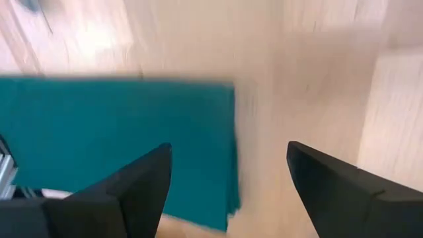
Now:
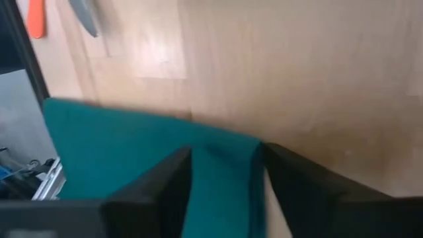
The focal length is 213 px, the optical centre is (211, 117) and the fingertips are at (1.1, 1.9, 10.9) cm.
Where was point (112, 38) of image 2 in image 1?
[52, 15]
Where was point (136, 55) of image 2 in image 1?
[81, 29]
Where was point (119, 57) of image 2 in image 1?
[62, 31]
